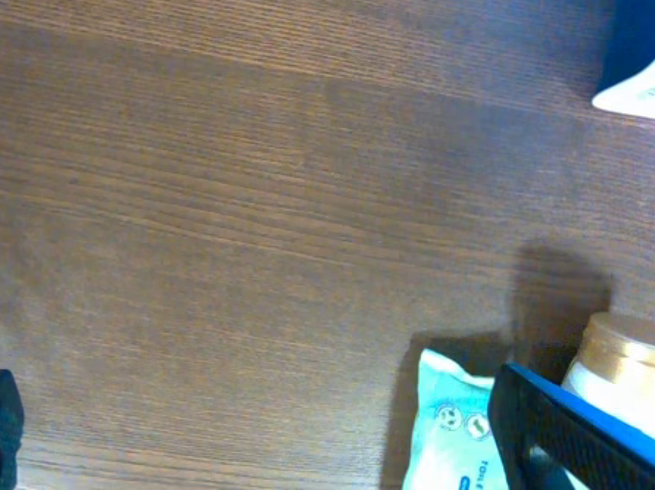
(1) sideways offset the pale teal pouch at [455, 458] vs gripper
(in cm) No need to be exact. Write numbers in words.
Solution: Right: eleven centimetres
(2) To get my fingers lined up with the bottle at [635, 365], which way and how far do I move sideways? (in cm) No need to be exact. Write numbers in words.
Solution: Right: nineteen centimetres
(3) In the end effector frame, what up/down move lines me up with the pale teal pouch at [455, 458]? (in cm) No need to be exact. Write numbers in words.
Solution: Down: seventeen centimetres
